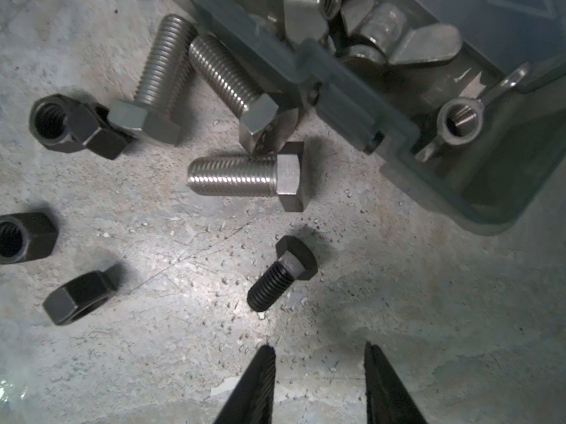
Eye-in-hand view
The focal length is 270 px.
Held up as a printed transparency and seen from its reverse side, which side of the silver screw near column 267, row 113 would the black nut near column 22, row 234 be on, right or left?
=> Right.
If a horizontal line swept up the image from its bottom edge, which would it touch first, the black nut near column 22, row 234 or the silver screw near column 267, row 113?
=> The black nut.
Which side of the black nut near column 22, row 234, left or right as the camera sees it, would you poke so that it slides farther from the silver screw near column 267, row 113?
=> Right.
